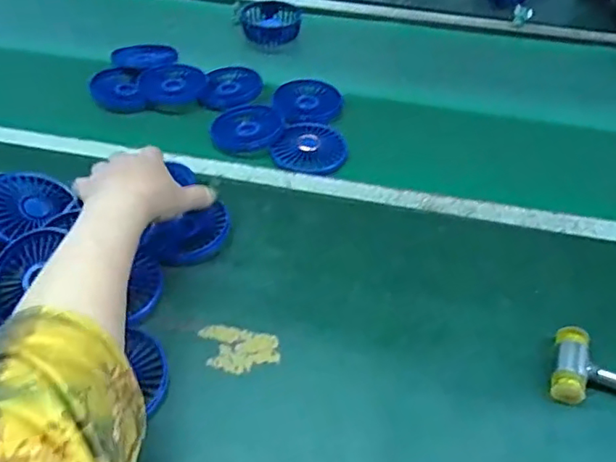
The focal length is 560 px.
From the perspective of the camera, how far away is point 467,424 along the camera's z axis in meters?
0.426

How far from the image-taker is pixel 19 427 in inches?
10.32

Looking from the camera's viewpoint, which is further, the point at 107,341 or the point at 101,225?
the point at 101,225

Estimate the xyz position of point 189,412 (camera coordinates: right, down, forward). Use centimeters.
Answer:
(-9.0, 13.8, 42.5)

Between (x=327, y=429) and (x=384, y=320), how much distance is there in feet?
0.364

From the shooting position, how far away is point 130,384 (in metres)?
0.337

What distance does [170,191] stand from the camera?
1.560 feet

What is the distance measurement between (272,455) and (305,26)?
0.629 m

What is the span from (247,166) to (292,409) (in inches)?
11.21

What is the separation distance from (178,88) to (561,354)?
0.522 meters

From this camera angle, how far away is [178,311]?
480mm

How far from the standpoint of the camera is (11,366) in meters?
0.284

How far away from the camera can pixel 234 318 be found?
483mm

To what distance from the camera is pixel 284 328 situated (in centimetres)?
47.7

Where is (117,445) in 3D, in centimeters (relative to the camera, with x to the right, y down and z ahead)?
(-10.8, 12.1, 31.5)

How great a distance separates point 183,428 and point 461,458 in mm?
205

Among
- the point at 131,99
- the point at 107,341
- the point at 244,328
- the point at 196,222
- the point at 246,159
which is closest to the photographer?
the point at 107,341

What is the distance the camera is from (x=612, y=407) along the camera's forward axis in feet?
1.406

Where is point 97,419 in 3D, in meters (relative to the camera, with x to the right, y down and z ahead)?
(-0.114, 0.102, 0.301)

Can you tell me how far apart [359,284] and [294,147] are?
0.200 meters

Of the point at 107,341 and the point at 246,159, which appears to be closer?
the point at 107,341

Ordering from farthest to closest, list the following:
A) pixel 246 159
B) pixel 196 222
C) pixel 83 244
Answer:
1. pixel 246 159
2. pixel 196 222
3. pixel 83 244

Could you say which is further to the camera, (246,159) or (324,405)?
(246,159)
